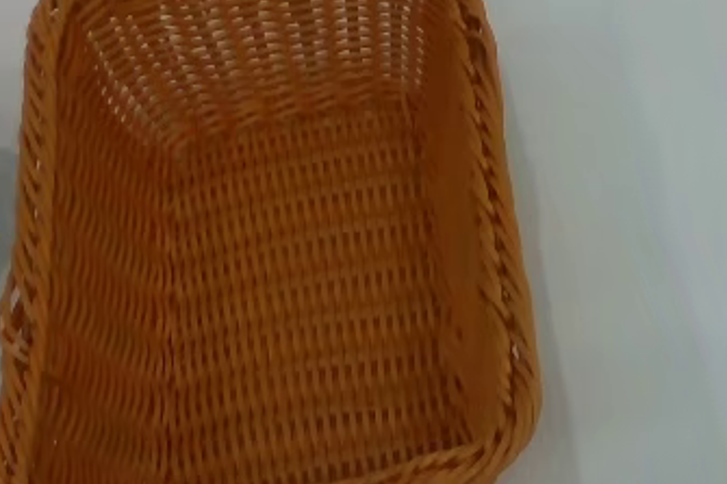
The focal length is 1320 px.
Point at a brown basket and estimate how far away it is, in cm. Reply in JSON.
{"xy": [252, 239], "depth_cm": 58.8}
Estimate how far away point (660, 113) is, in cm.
60.1
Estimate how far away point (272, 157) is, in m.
0.612
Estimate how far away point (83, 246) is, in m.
0.537
